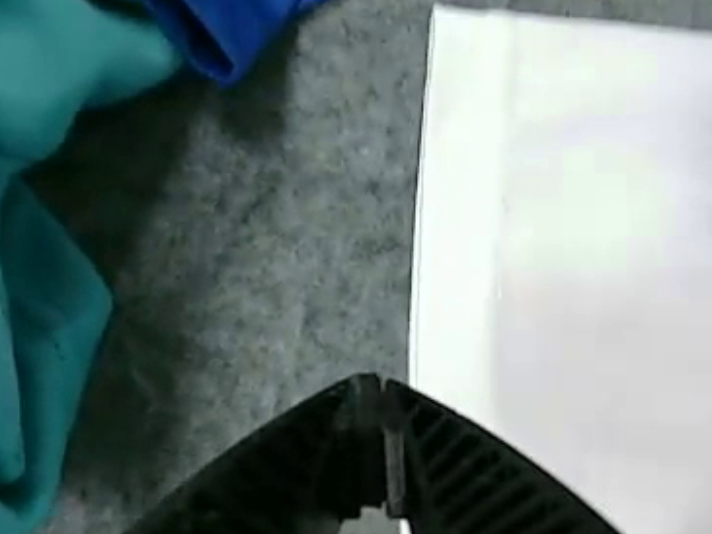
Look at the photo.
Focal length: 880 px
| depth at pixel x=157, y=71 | 7.8 in |
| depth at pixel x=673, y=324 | 7.9 in |
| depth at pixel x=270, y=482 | 4.1 in |
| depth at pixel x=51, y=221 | 8.2 in |
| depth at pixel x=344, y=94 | 8.4 in |
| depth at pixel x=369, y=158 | 8.3 in |
